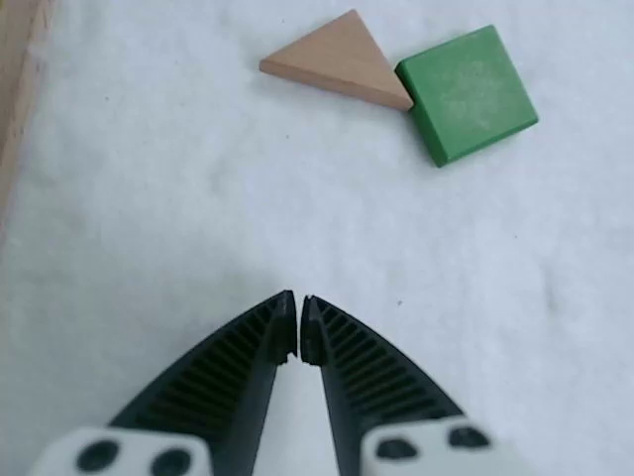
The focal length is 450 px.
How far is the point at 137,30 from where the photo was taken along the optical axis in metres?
0.134

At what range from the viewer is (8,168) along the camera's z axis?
123mm

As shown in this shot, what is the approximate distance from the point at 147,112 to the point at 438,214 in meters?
0.095

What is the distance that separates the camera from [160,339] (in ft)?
0.425

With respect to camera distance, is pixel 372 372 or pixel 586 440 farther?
pixel 586 440

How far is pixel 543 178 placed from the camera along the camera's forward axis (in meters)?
0.150

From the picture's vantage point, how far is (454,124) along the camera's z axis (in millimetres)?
139

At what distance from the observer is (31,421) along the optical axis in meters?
0.124

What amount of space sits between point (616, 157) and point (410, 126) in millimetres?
74

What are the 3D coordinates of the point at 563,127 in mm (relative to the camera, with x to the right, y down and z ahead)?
(80, -38, 152)

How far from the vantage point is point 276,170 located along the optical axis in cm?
13.7

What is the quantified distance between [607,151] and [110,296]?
167mm

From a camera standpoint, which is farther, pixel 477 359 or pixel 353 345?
pixel 477 359

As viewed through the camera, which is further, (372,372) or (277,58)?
(277,58)

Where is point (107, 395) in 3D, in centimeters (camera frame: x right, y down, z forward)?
(-6.2, 4.4, 12.7)

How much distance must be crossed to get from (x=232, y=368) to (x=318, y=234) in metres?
0.053

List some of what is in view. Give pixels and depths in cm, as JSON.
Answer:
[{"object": "green square", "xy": [466, 95], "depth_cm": 14.0}]

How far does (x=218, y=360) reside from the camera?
9.8 cm
